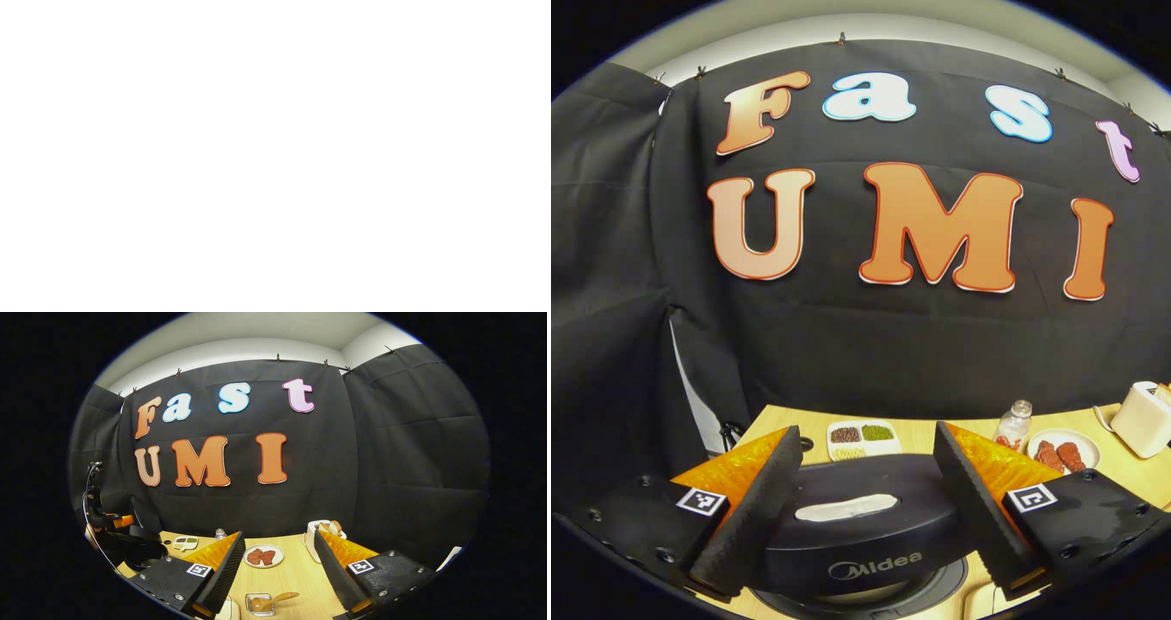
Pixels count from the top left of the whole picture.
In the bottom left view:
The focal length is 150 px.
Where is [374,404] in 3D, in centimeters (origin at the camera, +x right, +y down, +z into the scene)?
(60.8, -43.5, 64.1)

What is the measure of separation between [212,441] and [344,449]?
0.789 metres

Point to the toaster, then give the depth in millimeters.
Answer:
[309,541], 586 millimeters

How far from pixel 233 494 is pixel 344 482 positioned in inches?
26.95

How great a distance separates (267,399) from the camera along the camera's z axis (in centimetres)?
76.7

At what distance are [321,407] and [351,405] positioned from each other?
0.792 feet

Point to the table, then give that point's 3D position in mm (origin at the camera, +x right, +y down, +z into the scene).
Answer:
(298, 578), at (93, 505, 397)

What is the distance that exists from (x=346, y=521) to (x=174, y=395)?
5.193 ft

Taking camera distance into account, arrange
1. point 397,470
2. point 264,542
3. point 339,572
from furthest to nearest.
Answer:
point 264,542
point 397,470
point 339,572

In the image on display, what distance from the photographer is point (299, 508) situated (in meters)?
0.830

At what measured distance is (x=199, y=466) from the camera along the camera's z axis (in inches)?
29.84

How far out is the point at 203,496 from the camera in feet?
2.557

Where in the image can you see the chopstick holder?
(259,604)

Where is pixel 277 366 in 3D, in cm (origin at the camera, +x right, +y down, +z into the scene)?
(1.9, -76.0, 75.5)

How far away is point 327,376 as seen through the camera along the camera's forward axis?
2.590 ft

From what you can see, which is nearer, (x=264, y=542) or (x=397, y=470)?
(x=397, y=470)

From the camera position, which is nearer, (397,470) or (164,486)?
(397,470)

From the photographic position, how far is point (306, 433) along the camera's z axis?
79.8 cm

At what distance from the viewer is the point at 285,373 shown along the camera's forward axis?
30.06 inches

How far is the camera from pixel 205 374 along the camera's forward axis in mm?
718
